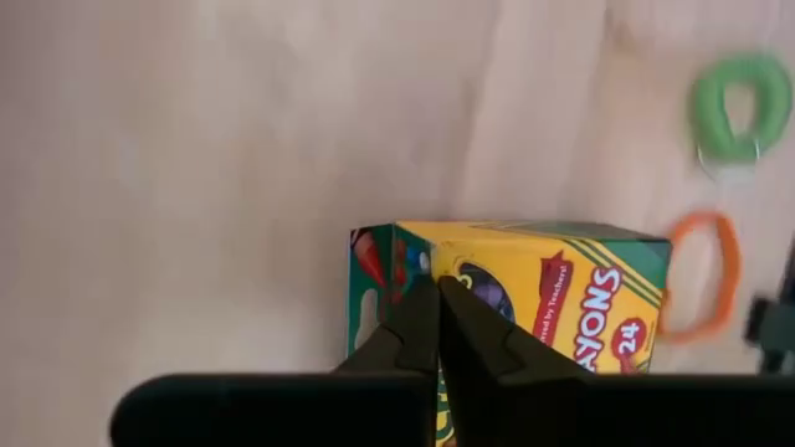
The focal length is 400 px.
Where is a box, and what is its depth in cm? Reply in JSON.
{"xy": [569, 277], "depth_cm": 11.9}
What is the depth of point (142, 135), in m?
0.112
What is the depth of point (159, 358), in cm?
12.1
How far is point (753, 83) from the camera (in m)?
0.179
